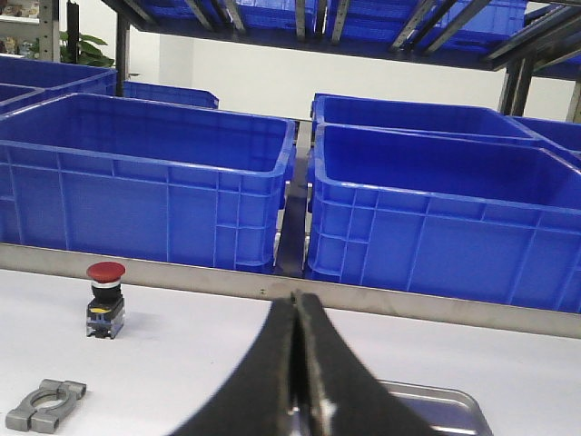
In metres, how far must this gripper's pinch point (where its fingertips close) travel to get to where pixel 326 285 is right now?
0.492

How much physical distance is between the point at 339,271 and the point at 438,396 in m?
0.203

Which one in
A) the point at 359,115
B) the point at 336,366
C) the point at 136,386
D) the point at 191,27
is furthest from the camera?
the point at 191,27

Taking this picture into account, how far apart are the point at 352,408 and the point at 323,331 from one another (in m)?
0.026

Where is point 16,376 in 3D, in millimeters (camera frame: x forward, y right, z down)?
(417, -251, 156)

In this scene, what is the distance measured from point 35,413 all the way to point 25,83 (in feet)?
3.338

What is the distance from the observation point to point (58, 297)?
22.10 inches

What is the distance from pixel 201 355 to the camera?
478 millimetres

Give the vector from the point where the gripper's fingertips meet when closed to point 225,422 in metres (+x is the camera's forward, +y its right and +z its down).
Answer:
(-0.052, -0.012, -0.001)

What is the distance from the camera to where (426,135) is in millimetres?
824

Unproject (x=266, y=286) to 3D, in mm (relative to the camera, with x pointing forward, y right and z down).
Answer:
(605, -29, 107)

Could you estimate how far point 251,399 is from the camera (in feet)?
0.232

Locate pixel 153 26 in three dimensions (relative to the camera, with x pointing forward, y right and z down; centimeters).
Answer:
(230.3, -68.5, -92.4)

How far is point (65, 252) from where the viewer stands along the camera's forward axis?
61.1 cm

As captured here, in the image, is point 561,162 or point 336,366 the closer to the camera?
point 336,366

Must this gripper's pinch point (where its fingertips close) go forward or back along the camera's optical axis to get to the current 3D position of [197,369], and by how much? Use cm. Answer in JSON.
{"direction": "forward", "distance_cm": 34.0}

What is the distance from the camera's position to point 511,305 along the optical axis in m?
0.600

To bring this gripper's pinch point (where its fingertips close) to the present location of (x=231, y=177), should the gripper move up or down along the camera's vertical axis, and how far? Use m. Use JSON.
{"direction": "up", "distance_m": 0.069}

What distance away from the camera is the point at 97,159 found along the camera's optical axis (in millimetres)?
561

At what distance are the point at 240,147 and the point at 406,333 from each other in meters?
0.462

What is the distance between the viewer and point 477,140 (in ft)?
2.708

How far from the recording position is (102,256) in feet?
2.010

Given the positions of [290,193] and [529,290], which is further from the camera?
[290,193]

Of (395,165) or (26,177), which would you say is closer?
(26,177)

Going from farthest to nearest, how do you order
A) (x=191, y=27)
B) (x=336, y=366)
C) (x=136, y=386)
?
1. (x=191, y=27)
2. (x=136, y=386)
3. (x=336, y=366)

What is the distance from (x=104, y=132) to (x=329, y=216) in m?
0.515
